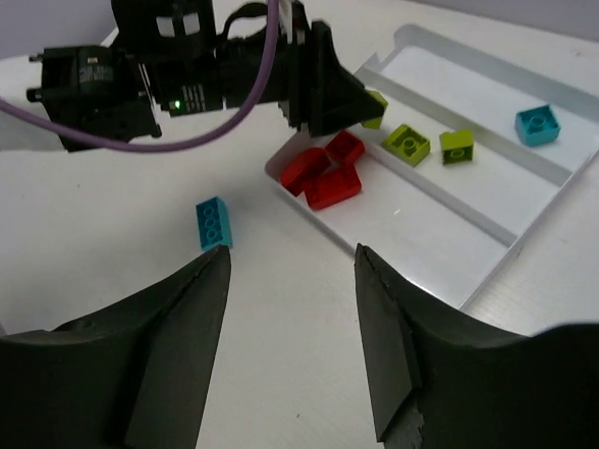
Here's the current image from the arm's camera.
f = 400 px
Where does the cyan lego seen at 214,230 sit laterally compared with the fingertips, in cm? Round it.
Left by 11 cm.
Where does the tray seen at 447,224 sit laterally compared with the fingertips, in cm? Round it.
Right by 15 cm.
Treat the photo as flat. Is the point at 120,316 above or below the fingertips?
Below.
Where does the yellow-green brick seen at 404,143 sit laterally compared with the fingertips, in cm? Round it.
Right by 11 cm.
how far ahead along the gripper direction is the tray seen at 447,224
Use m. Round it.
About 0.16 m.
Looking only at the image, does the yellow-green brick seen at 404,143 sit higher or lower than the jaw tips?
Higher.
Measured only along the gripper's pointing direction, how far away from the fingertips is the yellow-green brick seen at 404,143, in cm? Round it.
About 25 cm.
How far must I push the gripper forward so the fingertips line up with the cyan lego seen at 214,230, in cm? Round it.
About 20 cm.
